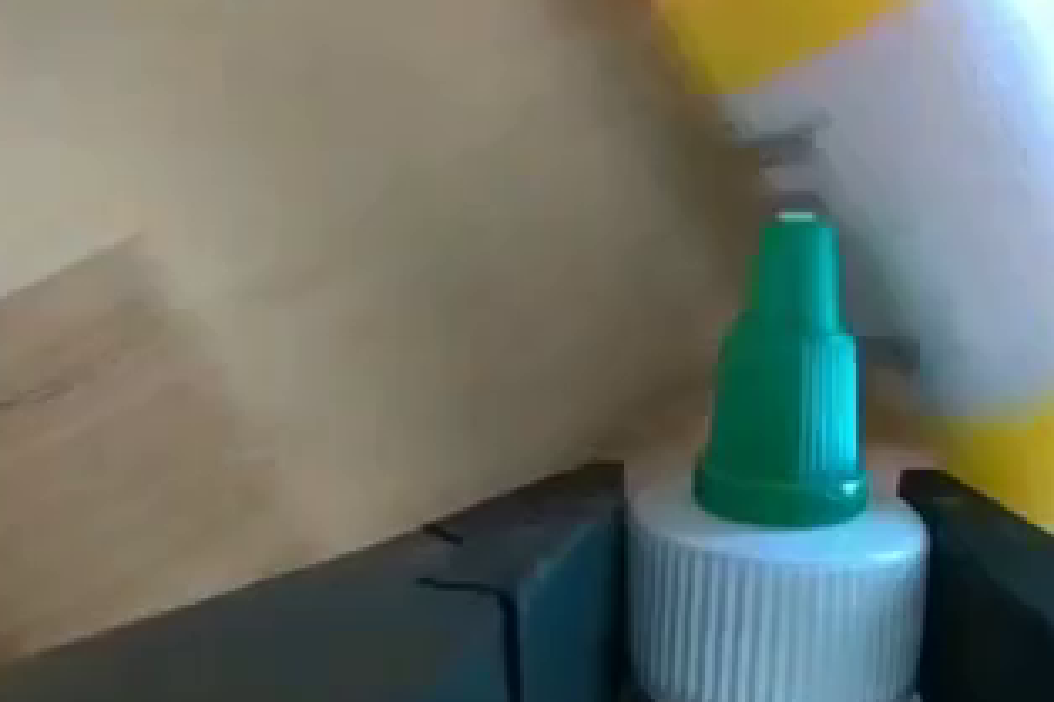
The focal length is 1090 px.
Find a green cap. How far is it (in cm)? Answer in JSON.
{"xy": [780, 475], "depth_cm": 8.9}
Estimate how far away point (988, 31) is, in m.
0.090
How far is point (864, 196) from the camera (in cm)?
9.7
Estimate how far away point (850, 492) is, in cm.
9.0
